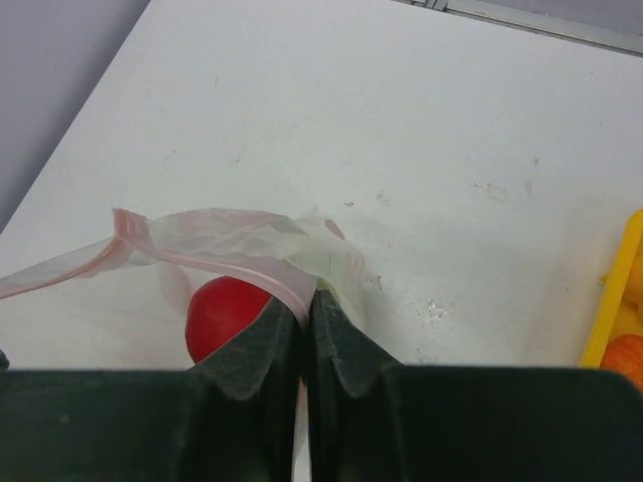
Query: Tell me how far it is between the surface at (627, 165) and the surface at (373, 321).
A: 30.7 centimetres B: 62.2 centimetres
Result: A
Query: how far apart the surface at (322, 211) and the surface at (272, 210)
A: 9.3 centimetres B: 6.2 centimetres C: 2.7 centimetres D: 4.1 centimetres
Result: B
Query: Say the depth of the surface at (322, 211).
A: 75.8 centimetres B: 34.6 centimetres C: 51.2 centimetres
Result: C
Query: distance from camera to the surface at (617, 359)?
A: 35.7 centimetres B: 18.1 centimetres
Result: A
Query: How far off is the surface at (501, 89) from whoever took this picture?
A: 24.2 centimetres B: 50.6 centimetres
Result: B
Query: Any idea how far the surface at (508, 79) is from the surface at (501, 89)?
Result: 1.5 centimetres
